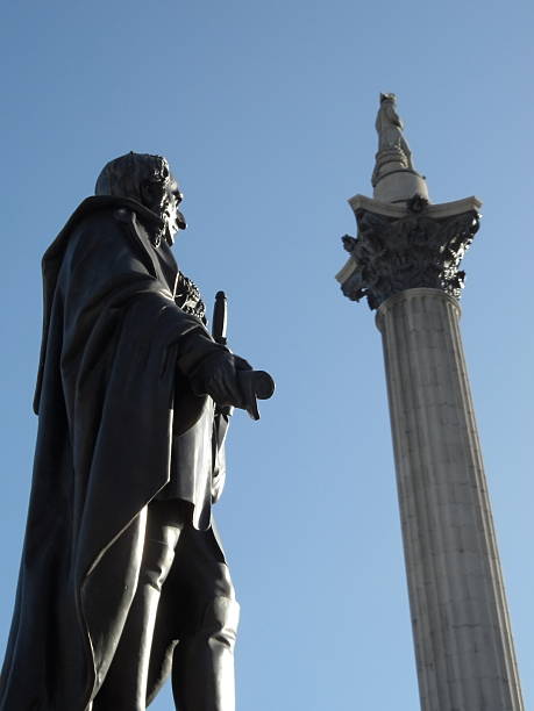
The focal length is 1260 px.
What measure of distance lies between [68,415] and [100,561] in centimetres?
59

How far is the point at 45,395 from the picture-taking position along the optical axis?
4.02 m

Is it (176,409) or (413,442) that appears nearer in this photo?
(176,409)

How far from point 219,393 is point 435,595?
44.2 ft

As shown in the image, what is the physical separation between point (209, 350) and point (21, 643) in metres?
0.99

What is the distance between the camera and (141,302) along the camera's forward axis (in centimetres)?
393

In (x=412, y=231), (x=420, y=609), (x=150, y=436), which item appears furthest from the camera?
(x=412, y=231)

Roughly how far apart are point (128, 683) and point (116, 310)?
115cm

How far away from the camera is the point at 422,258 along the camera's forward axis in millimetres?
20047

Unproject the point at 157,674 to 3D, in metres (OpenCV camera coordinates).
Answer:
(-0.33, 0.96, 3.79)

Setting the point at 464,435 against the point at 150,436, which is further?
the point at 464,435

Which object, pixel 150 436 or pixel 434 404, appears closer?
pixel 150 436

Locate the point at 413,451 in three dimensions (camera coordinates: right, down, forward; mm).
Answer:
(2103, 1377, 18078)

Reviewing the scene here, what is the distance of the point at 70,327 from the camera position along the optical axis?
13.1ft

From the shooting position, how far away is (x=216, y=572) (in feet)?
12.7

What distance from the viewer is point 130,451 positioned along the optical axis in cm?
363

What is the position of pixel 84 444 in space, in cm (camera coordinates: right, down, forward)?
(-54, 26, 374)

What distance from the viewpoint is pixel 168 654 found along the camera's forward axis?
12.4 feet

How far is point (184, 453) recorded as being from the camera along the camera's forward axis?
3.81 metres

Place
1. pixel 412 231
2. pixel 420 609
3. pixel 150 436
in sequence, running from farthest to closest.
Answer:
pixel 412 231 > pixel 420 609 > pixel 150 436

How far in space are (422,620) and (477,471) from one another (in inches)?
99.7

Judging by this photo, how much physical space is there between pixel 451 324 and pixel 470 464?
265 centimetres

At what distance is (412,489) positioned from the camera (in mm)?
17703
